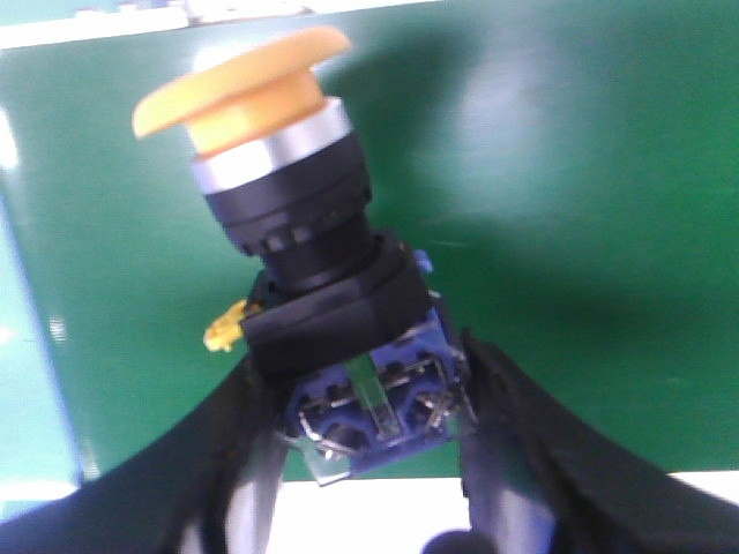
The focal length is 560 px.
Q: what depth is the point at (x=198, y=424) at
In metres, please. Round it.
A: 0.09m
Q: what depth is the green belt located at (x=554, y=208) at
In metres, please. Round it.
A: 0.17m
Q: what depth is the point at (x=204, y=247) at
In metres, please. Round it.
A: 0.18m
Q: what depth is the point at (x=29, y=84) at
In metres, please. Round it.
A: 0.17m
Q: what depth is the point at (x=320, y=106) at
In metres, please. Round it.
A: 0.10m
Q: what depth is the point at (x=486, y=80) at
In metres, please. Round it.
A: 0.16m
